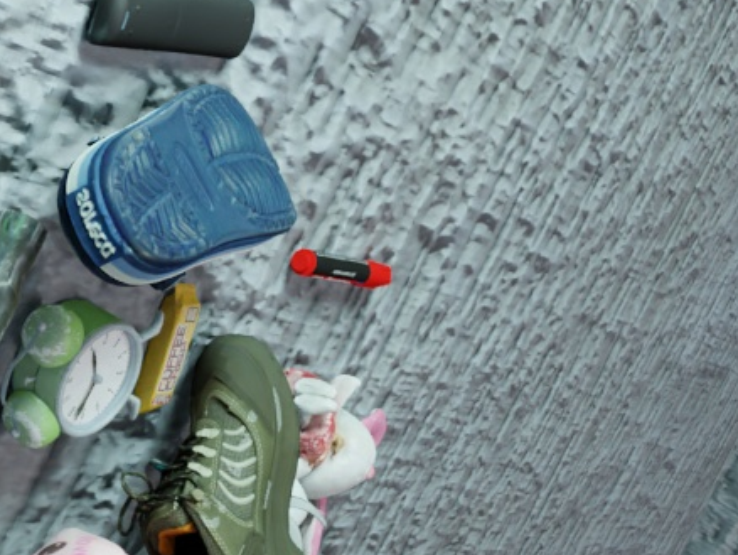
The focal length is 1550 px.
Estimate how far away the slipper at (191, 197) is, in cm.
93.1
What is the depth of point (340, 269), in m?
1.220
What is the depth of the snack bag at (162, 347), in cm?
107.5
